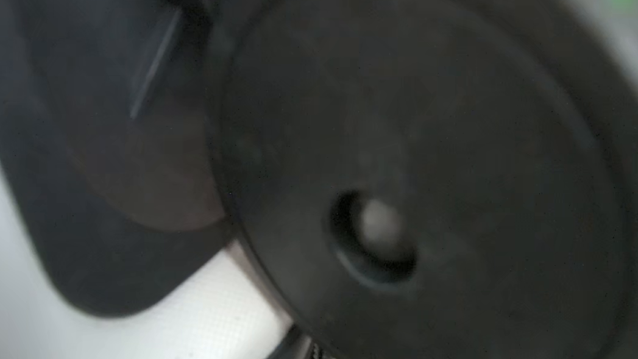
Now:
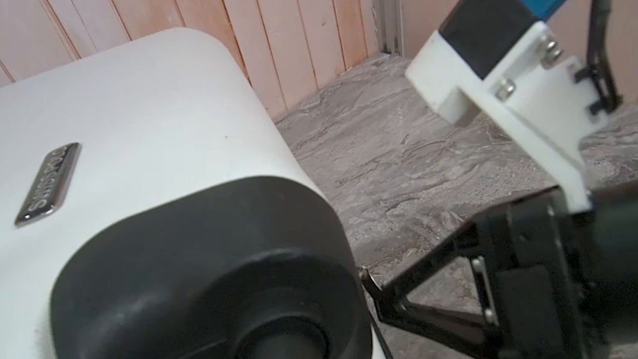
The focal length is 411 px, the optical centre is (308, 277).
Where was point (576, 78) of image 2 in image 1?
moved
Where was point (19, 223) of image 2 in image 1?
out of view
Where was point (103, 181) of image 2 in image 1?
out of view
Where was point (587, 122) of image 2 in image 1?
moved
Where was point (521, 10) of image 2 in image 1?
moved
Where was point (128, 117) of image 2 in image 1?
out of view
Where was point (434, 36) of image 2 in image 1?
moved
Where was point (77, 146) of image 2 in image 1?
out of view
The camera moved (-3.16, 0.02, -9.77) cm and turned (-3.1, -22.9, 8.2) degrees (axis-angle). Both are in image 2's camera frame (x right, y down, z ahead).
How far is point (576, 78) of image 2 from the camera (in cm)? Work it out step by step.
Same point in image 1: it moved, so can't triangulate
Depth ≈ 15.2 cm
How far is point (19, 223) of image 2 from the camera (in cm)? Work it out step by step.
Same point in image 1: out of view, so can't triangulate
Depth ≈ 13.1 cm
